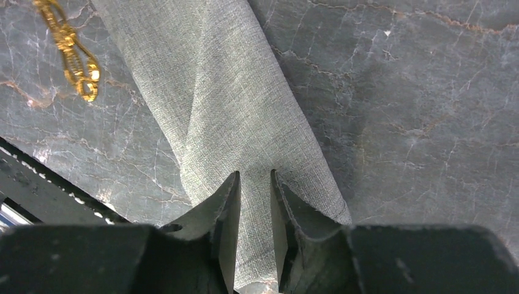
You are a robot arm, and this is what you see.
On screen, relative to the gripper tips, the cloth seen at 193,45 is higher.
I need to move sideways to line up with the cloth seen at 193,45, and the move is 37 mm left.
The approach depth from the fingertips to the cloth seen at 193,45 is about 64 mm.
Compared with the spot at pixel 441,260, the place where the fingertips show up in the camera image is higher.
